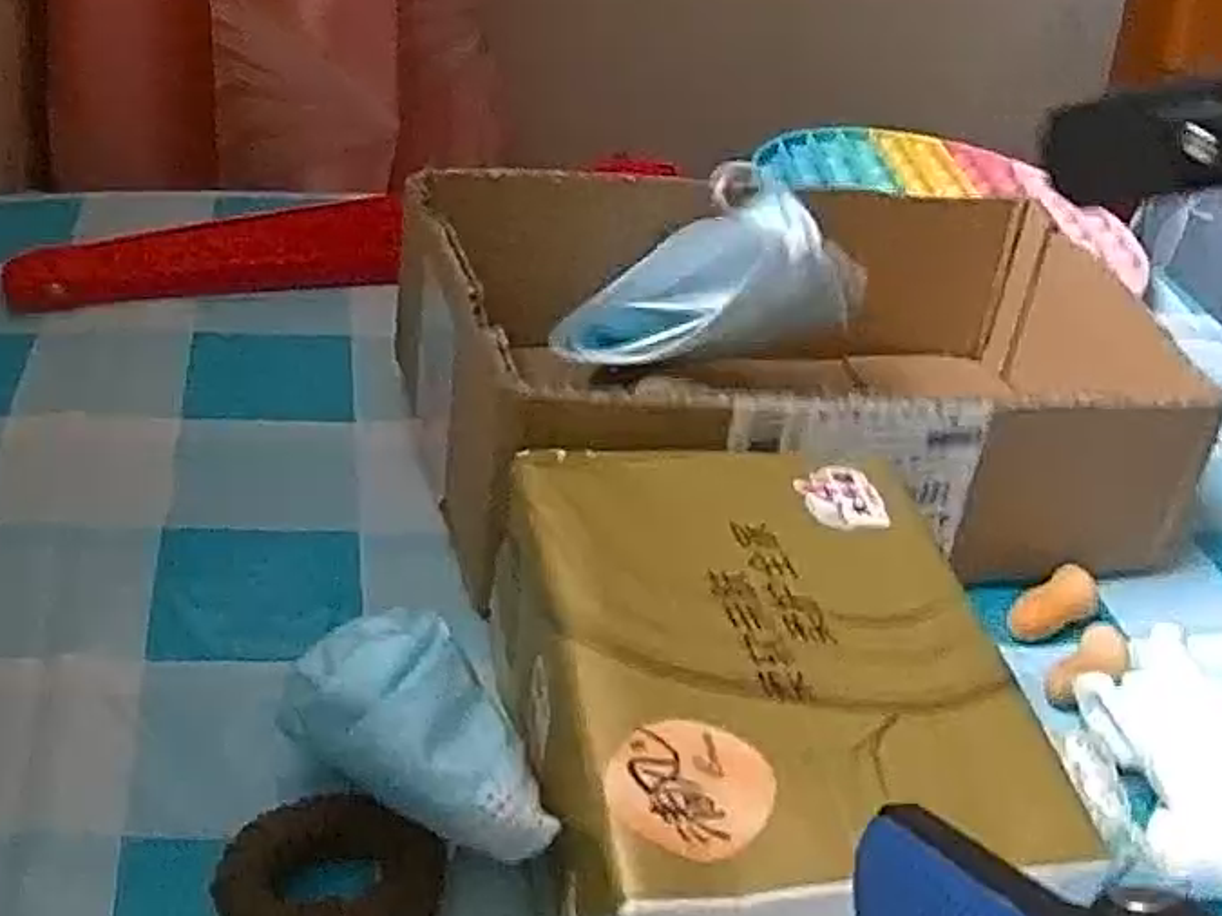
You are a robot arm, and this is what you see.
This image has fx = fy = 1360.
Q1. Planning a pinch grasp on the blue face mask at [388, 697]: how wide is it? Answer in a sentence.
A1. To grasp the blue face mask at [388, 697], the gripper must open about 2.9 centimeters.

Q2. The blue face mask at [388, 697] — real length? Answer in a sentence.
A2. Based on the photo, the length of the blue face mask at [388, 697] is estimated at 5.5 centimeters.

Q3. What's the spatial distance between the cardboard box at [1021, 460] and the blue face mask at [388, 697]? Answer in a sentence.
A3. The cardboard box at [1021, 460] and the blue face mask at [388, 697] sit about 20.3 centimeters from each other.

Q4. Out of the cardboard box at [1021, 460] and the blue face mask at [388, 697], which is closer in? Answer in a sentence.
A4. Of the cardboard box at [1021, 460] and the blue face mask at [388, 697], the lower depth value goes to the blue face mask.

